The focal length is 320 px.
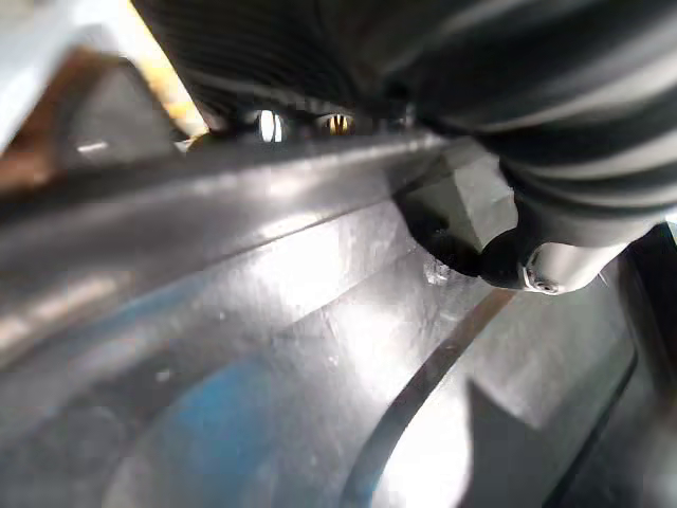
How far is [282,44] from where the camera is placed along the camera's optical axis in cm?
6.6

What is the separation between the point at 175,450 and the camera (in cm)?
10.0

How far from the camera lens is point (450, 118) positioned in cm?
5.7

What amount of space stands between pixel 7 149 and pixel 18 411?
88 mm

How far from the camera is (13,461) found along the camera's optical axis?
81 millimetres

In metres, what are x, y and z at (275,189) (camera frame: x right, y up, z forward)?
(-0.019, 0.019, 0.080)

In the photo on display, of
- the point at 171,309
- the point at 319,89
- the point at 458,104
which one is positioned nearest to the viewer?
the point at 458,104

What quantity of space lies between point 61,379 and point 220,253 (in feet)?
0.177

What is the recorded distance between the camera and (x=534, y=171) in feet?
0.199

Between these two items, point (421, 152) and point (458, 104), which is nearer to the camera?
point (458, 104)

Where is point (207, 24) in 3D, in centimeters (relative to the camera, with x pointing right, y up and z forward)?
(-3.0, 5.1, 6.8)

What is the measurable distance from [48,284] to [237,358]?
5.7 centimetres

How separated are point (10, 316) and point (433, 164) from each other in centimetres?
11.3

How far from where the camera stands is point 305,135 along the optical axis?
0.270 feet

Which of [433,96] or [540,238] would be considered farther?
[540,238]

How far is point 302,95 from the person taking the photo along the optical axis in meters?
0.080

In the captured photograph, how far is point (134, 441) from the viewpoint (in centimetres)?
9.5

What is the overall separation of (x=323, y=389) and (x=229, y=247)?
0.205 feet

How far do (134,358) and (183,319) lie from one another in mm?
17

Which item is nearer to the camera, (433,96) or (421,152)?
(433,96)

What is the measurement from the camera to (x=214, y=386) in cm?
10.7

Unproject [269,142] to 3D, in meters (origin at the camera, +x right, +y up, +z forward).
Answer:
(-0.019, 0.029, 0.077)

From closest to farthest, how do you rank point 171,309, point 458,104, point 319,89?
point 458,104 → point 319,89 → point 171,309
